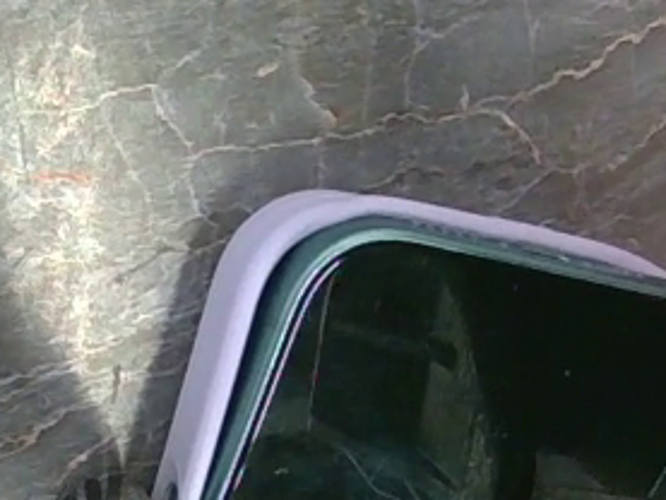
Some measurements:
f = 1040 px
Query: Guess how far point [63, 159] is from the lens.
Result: 127 mm.
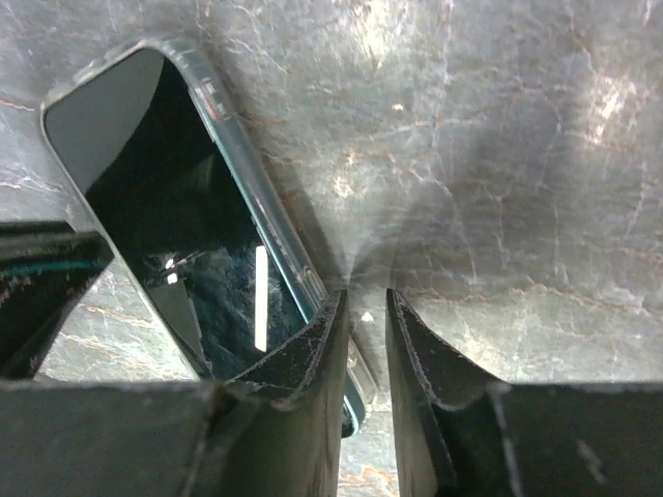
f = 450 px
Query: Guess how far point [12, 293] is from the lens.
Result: 140 mm.
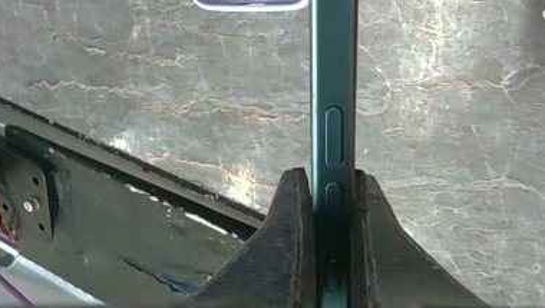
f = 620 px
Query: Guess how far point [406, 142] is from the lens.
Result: 285 mm.
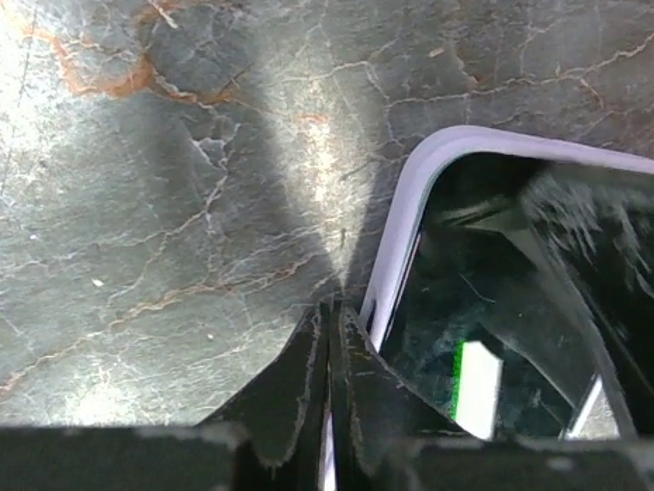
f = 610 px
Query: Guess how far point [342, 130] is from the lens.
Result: 129 mm.
